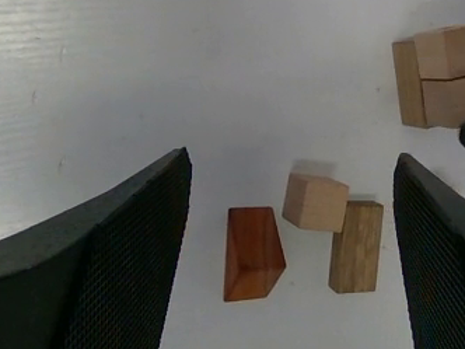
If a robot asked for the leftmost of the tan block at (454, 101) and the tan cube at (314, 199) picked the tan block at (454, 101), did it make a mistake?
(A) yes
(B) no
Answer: A
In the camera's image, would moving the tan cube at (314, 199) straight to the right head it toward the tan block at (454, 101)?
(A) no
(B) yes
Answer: B
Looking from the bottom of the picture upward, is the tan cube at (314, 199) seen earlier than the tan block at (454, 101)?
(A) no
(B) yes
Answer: B
